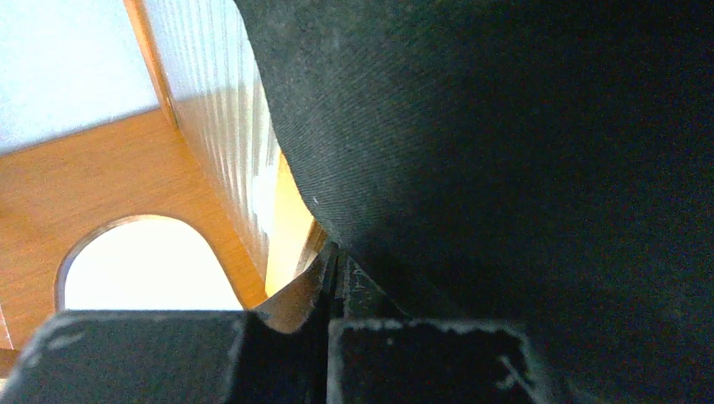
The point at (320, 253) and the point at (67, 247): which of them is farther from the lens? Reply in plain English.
Between the point at (67, 247) and the point at (320, 253), the one that lies farther from the camera is the point at (67, 247).
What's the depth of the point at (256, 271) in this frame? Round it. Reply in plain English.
The depth of the point at (256, 271) is 0.24 m.
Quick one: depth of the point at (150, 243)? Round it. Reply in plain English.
The camera is separated from the point at (150, 243) by 0.24 m.
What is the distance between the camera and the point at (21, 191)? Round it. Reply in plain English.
The point at (21, 191) appears at a camera distance of 0.25 m.
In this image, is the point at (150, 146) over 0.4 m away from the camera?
no
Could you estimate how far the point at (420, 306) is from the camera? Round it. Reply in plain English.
The camera is separated from the point at (420, 306) by 0.08 m.
